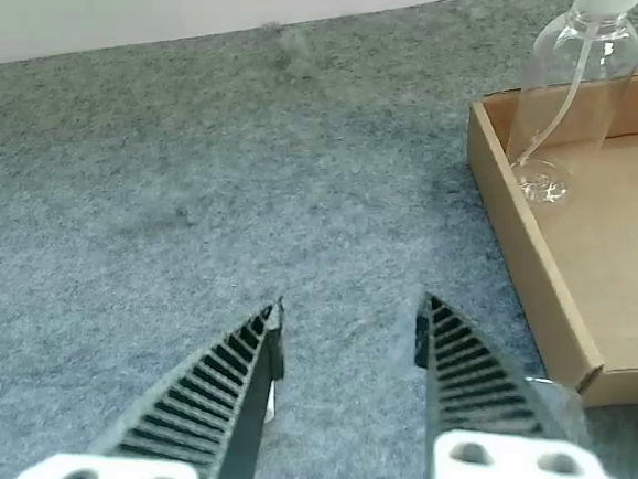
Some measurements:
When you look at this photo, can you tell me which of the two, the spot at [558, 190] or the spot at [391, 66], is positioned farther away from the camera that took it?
spot at [391, 66]
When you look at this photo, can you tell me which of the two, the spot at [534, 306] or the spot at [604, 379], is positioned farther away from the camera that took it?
spot at [534, 306]
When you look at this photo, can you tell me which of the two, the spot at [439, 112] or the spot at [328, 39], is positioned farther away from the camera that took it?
spot at [328, 39]
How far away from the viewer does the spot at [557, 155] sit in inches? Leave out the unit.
9.7
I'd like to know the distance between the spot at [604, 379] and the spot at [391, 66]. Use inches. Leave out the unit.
9.9
